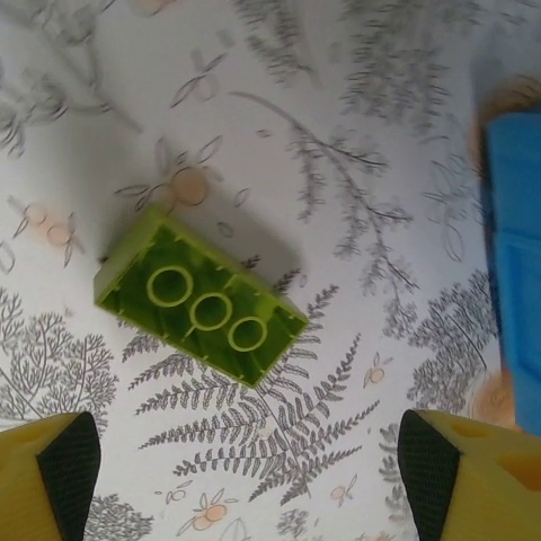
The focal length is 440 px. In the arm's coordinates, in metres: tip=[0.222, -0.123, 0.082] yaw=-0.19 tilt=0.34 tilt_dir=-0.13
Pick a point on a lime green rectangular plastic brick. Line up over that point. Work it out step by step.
Lime green rectangular plastic brick: at (163, 281)
Going straight down, the gripper lands at: (191, 317)
Gap right in the image: about -0.008 m
Gap up in the image: about 0.013 m
Image right, in the arm's axes = (cos(yaw), sin(yaw)) = (cos(-0.19), sin(-0.19)) = (0.982, -0.189)
Image up, in the arm's axes = (-sin(yaw), cos(yaw)) = (0.189, 0.982)
Move = gap right * image right + gap up * image up = -0.008 * (0.982, -0.189) + 0.013 * (0.189, 0.982) = (-0.005, 0.014) m
Target = tip + move = (0.222, -0.123) + (-0.005, 0.014) = (0.217, -0.109) m
Distance to move = sqrt((-0.005)^2 + 0.014^2) = 0.015 m
Lined up to begin with (within 0.02 m)? 0.015 < 0.02, so yes
